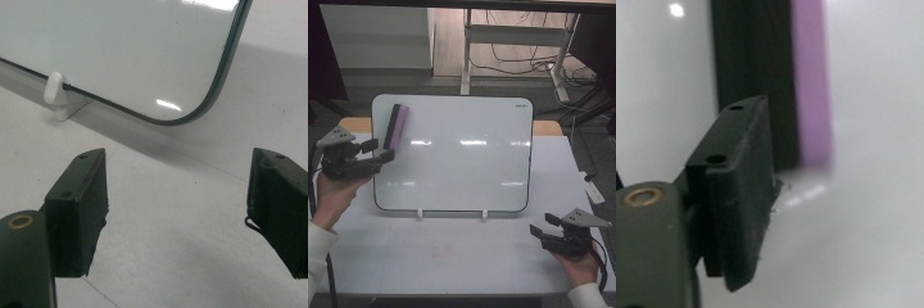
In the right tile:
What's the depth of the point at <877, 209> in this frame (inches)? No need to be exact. That's 8 inches.
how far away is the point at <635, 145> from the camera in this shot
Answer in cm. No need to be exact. Its depth is about 16 centimetres.
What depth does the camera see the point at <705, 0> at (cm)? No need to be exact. I'd estimate 17 centimetres.
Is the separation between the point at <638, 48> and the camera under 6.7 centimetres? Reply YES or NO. NO
